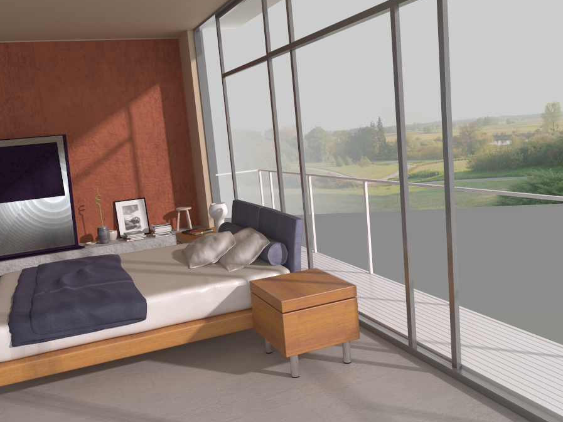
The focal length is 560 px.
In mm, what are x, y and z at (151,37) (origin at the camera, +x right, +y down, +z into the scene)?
(-1912, -2557, 8264)

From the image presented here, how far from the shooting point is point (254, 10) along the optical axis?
7.10 meters

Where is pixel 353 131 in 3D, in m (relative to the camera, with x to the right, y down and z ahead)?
(3.13, -3.48, 24.37)

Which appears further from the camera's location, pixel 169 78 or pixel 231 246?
pixel 169 78

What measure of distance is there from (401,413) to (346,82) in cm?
2209

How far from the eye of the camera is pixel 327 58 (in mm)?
24157

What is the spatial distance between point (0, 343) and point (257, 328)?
5.70 feet

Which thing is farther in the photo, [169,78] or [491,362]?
[169,78]

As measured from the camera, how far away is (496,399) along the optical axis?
3.18 m

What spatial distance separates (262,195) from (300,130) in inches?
135

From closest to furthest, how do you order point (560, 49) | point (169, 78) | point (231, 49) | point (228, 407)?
point (228, 407) < point (169, 78) < point (560, 49) < point (231, 49)

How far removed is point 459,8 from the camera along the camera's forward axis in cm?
2234

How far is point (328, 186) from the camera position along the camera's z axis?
25.1 m

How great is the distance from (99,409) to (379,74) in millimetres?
21952

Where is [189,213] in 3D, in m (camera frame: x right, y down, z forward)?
(-1.45, 0.04, 8.80)

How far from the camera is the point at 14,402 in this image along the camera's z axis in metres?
3.76

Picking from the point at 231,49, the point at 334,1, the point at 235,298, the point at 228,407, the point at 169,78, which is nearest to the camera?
the point at 228,407

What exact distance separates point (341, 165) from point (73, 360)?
2161 cm

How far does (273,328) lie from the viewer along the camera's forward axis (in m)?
3.82

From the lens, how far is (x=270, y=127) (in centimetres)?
2543

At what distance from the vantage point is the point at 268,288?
392 cm

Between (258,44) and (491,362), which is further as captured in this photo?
(258,44)

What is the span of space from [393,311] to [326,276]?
88 cm
